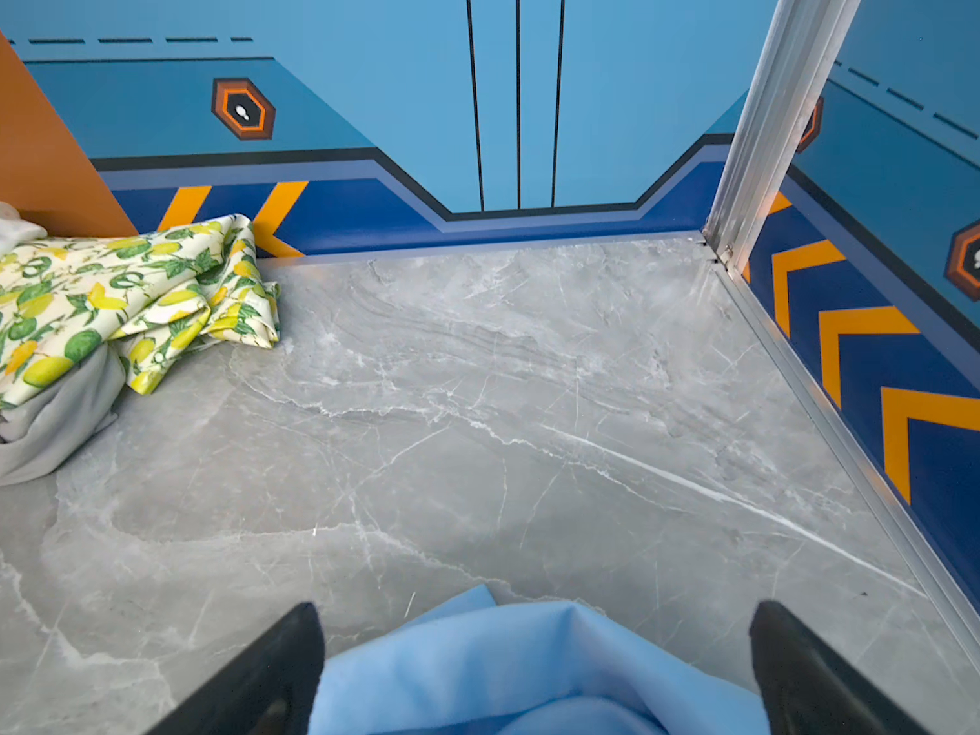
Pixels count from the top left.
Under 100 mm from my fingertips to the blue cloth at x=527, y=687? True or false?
True
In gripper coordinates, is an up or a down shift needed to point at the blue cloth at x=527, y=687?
Down
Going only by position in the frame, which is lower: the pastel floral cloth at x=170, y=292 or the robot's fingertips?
The robot's fingertips
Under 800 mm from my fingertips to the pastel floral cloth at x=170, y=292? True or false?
True
